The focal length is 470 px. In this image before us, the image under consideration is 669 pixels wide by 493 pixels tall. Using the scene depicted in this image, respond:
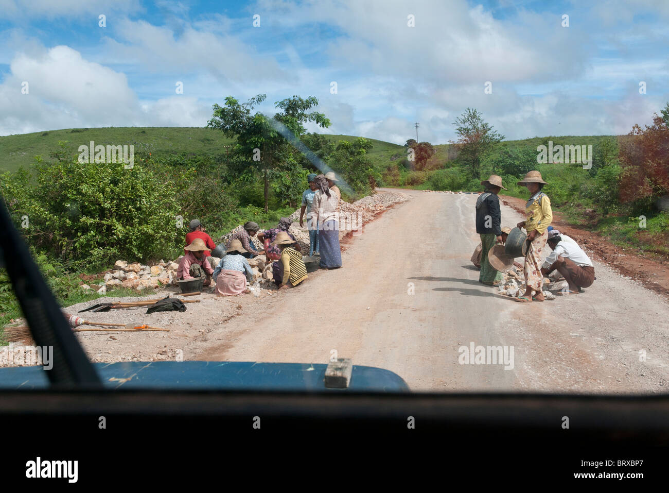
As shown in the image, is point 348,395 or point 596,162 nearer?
point 348,395

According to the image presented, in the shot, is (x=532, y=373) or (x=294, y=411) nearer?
(x=294, y=411)

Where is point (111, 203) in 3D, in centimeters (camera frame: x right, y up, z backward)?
(-495, 95, -1057)

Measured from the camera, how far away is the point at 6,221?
104 centimetres

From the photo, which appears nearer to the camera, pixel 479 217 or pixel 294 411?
pixel 294 411

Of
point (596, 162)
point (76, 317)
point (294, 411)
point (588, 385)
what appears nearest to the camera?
point (294, 411)

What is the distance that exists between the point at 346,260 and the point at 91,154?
6356 mm

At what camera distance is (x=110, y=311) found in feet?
23.4

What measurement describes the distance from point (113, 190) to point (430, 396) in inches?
438

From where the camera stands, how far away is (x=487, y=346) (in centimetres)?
529

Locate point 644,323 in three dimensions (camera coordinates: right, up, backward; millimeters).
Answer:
(3895, -963, -5965)

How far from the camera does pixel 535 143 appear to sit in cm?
6281

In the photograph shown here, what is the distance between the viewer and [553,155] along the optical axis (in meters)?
40.2

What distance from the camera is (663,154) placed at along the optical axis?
44.9 feet

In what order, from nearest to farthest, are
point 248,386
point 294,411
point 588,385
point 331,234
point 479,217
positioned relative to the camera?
point 294,411 → point 248,386 → point 588,385 → point 479,217 → point 331,234

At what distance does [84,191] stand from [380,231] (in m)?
7.88

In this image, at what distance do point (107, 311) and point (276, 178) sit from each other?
11.8m

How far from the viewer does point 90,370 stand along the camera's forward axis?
1.10 metres

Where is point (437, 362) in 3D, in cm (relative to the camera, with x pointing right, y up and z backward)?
(105, -119, -487)

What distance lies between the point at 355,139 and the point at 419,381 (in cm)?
2205

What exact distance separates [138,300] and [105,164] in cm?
440

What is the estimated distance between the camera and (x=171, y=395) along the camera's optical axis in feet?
2.75

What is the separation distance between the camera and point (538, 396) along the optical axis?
2.52 feet
